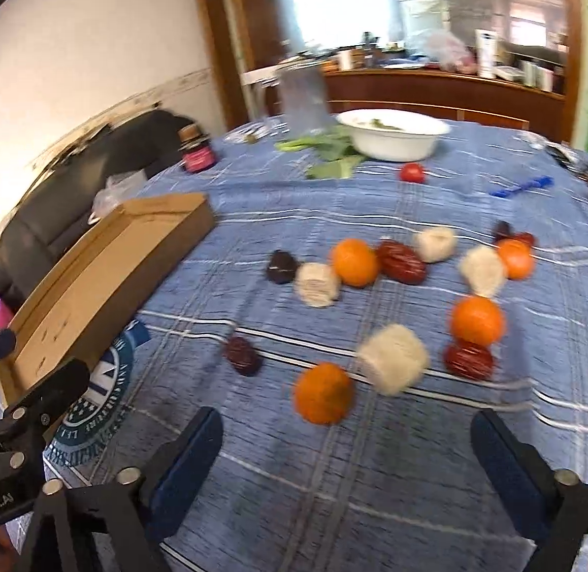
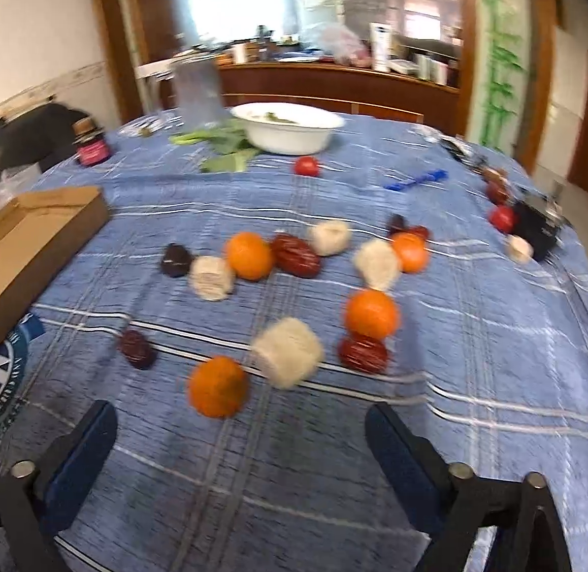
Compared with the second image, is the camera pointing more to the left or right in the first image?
Left
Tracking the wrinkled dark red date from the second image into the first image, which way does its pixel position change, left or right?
Right
